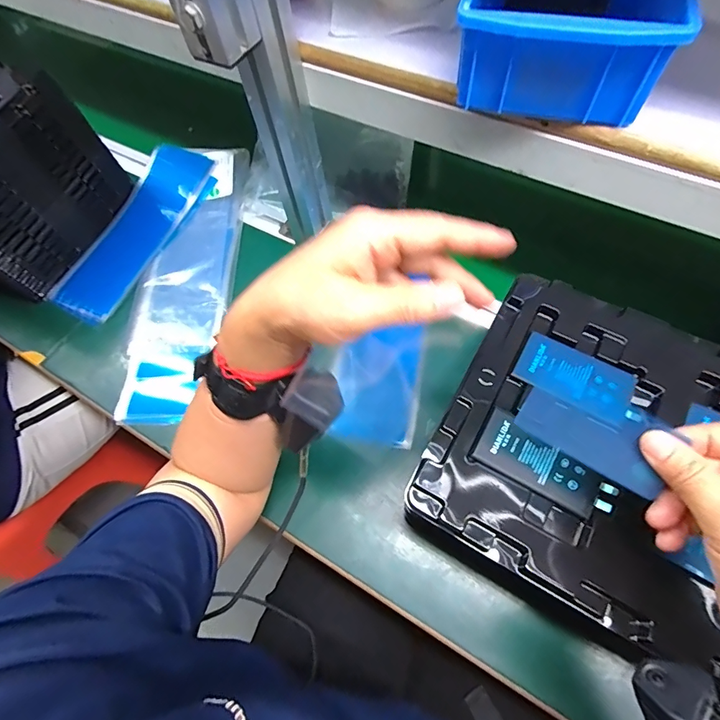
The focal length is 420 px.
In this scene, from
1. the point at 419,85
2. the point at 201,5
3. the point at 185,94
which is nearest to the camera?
the point at 201,5

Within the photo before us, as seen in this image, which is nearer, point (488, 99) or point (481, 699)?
point (488, 99)

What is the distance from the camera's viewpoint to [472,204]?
0.833m

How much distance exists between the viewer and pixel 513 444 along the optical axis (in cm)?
30.6

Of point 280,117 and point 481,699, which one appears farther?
point 481,699

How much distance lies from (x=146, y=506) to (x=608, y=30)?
422mm

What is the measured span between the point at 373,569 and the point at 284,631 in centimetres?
23.9

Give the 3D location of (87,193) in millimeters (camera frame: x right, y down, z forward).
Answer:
(-353, -216, 550)

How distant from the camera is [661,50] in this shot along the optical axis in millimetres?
238

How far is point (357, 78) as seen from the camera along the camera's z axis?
1.156ft

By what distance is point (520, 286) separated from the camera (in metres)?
0.353

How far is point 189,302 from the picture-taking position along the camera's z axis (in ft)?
1.719

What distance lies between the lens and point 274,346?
0.838ft

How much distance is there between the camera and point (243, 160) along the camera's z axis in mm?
604

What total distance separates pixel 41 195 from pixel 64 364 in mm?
201

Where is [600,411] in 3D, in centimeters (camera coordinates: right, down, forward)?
(17.8, 3.8, 31.1)

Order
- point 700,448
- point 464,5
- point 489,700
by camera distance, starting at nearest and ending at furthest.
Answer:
point 700,448, point 464,5, point 489,700

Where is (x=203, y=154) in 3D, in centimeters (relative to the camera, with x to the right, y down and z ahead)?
(-22.0, -29.0, 59.6)

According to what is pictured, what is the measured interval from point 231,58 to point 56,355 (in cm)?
40.9

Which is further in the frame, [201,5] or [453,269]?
[201,5]

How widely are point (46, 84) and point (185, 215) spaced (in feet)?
0.612

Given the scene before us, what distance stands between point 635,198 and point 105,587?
17.84 inches

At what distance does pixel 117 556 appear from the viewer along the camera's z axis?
0.273 metres
